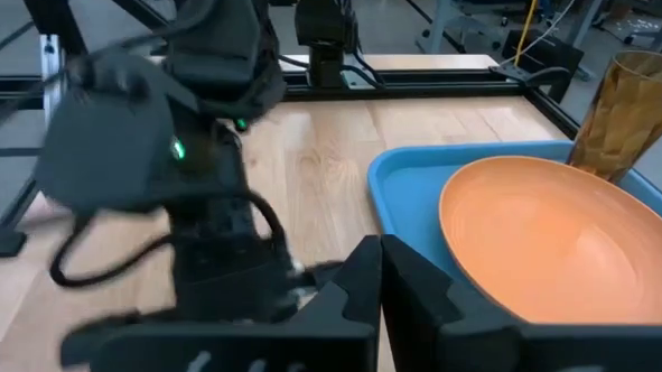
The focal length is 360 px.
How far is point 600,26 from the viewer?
3.431m

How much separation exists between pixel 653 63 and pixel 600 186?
139mm

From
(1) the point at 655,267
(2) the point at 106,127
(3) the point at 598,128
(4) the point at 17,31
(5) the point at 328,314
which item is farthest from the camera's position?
(4) the point at 17,31

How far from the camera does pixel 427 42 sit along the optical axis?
2.648m

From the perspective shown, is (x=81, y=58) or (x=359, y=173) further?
(x=359, y=173)

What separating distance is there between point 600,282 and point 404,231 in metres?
0.190

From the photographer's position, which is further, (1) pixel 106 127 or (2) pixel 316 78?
(2) pixel 316 78

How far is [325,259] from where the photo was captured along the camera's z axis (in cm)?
35.4

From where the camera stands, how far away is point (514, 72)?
642mm

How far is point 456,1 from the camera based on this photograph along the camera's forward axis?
2.591 meters

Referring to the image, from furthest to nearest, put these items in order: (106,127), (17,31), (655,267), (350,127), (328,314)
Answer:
(17,31)
(350,127)
(655,267)
(106,127)
(328,314)

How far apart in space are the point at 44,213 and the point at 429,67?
0.610 meters

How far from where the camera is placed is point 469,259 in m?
0.347

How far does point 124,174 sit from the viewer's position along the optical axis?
15.6 cm

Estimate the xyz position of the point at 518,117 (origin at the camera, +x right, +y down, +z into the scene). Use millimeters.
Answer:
(298, -110, 568)

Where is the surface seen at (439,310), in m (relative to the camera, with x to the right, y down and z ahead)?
(0.019, 0.021, 0.061)

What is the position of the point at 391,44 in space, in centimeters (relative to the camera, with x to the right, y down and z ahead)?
(44.9, -104.6, 267.0)

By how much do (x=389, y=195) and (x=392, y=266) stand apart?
1.126 ft

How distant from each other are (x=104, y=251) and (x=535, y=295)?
0.404 m

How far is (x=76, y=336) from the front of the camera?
19.6 cm

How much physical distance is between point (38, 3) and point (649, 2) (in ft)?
13.535

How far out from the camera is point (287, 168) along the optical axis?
17.69 inches

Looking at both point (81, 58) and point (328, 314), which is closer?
point (328, 314)
